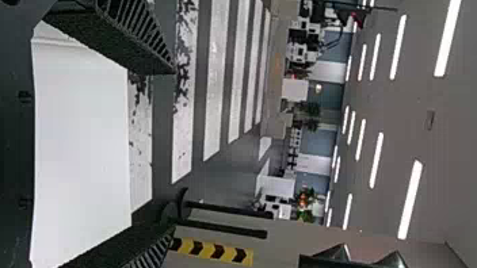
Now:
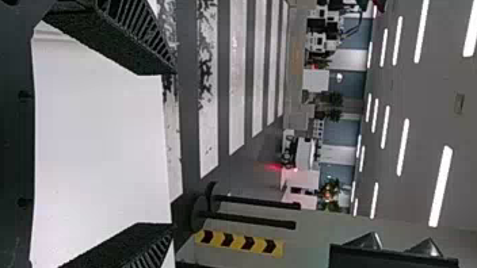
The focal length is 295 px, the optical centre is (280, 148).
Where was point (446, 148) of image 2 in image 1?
[416, 162]
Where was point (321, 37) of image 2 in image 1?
[302, 48]
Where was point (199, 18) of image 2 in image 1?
[179, 21]
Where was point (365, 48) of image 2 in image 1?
[344, 61]
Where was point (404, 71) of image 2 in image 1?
[380, 86]
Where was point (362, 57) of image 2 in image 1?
[341, 70]
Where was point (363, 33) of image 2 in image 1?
[343, 46]
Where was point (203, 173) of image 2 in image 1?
[175, 179]
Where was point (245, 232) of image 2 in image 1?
[215, 240]
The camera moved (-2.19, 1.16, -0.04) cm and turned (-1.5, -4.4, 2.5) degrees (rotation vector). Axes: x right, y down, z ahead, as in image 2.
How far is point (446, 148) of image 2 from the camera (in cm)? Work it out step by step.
In image 1: (416, 162)
Lens distortion: small
With the camera's turn undone = (416, 162) rotated by (1.5, 4.4, -2.5) degrees = (445, 148)
Disparity in x = 445 - 446 = -1 px, too small to triangulate
Depth by eye ~ 397.6 cm
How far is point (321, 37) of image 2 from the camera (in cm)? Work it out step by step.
In image 1: (302, 48)
Lens distortion: small
With the camera's turn undone = (302, 48) rotated by (1.5, 4.4, -2.5) degrees = (321, 37)
Disparity in x = 321 - 321 = 0 px, too small to triangulate
Depth by eye ~ 870.8 cm
